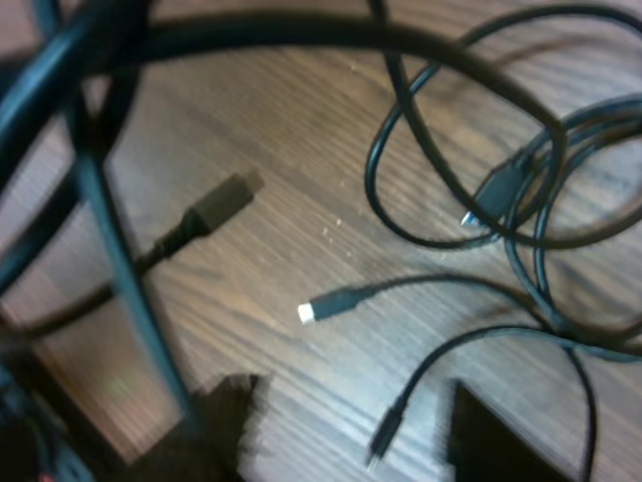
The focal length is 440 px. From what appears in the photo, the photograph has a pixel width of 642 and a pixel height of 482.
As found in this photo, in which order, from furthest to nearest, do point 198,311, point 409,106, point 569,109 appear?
point 198,311 > point 409,106 > point 569,109

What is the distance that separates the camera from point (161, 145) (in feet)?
1.072

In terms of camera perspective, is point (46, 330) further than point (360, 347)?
Yes

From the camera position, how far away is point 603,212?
0.188m

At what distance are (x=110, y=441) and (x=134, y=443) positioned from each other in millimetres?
32

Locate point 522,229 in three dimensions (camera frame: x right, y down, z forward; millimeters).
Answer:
(99, -6, 206)

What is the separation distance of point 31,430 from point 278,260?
0.932 ft

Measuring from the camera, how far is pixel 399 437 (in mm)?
249

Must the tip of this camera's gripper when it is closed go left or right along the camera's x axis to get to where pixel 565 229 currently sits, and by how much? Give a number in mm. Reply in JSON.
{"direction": "right", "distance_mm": 109}

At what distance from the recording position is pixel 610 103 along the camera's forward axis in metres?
0.180

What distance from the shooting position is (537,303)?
205mm

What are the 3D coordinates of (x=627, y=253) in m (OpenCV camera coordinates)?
(0.138, 0.006, 0.184)

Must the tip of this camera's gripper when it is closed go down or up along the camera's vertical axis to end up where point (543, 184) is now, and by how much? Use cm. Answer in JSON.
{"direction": "up", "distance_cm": 6.1}

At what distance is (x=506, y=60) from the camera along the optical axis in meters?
0.203

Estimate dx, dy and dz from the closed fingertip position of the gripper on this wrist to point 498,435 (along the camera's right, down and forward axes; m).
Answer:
(0.021, -0.004, -0.029)

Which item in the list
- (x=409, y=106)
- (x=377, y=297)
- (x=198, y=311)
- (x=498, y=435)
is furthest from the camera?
(x=198, y=311)

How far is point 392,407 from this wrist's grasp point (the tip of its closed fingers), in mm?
171

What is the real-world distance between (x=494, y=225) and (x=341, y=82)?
118 mm

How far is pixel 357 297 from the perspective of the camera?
0.255 m

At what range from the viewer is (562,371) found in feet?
0.663

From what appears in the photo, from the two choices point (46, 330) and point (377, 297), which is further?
point (46, 330)

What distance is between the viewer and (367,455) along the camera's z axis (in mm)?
261

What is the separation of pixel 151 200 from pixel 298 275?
0.457 feet

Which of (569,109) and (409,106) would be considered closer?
(569,109)

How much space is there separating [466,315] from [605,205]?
0.085 meters

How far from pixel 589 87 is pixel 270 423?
0.271 metres

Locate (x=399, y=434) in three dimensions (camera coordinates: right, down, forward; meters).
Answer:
(0.046, 0.112, 0.249)
